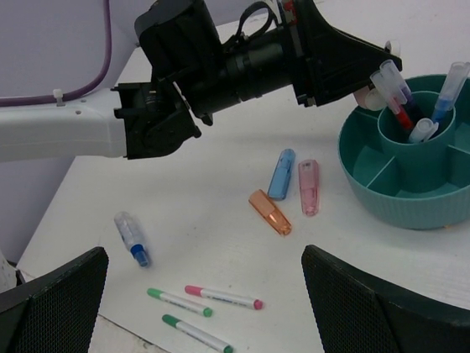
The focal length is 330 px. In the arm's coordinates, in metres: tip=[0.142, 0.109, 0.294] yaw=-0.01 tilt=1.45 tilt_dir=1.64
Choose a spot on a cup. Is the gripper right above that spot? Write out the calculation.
Cup: pixel (403, 206)
Spot straight below the gripper: (344, 341)
Offset right in the picture ~ 0.091 m
Offset up in the picture ~ 0.102 m
Picture right, in the arm's axes = (cos(yaw), sin(yaw)) = (cos(-0.01), sin(-0.01)) = (1.000, -0.010)
Picture up, in the arm's axes = (-sin(yaw), cos(yaw)) = (0.010, 1.000)
Move = offset right * picture right + offset up * picture up = 0.091 * (1.000, -0.010) + 0.102 * (0.010, 1.000) = (0.092, 0.101) m
Target = tip + move = (0.142, 0.109) + (0.092, 0.101) = (0.234, 0.210) m
Length of the move = sqrt(0.092**2 + 0.101**2) = 0.137 m
Lined up (within 0.02 m)? 0.137 >= 0.02, so no
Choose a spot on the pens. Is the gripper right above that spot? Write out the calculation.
Pens: pixel (223, 297)
Spot straight below the gripper: (344, 341)
Offset right in the picture ~ -0.145 m
Offset up in the picture ~ 0.070 m
Picture right, in the arm's axes = (cos(yaw), sin(yaw)) = (cos(-0.01), sin(-0.01)) = (1.000, -0.010)
Picture up, in the arm's axes = (-sin(yaw), cos(yaw)) = (0.010, 1.000)
Move = offset right * picture right + offset up * picture up = -0.145 * (1.000, -0.010) + 0.070 * (0.010, 1.000) = (-0.144, 0.071) m
Target = tip + move = (0.142, 0.109) + (-0.144, 0.071) = (-0.002, 0.180) m
Length of the move = sqrt((-0.144)**2 + 0.071**2) = 0.161 m
Lined up (within 0.02 m)? 0.161 >= 0.02, so no
